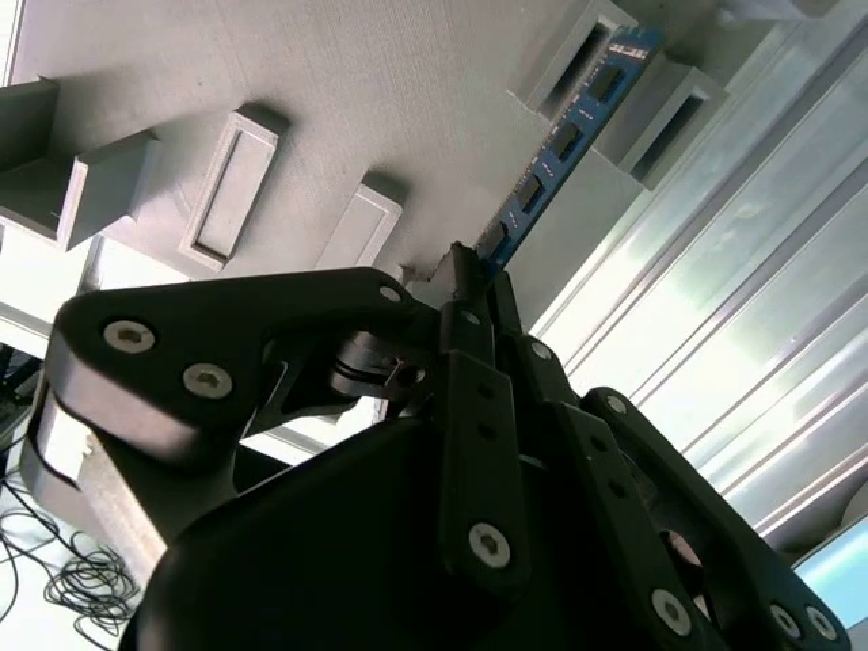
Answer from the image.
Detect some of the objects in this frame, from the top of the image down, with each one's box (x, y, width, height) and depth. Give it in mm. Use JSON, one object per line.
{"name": "gray slotted block", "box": [507, 0, 130, 119], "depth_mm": 155}
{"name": "gray slotted block", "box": [594, 54, 133, 136], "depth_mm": 159}
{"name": "gray open box", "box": [0, 79, 156, 172], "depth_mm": 180}
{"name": "gray slotted block", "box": [179, 104, 110, 167], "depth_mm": 179}
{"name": "gray slotted block", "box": [315, 183, 88, 87], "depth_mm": 191}
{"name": "black cable bundle", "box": [0, 472, 138, 179], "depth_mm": 1510}

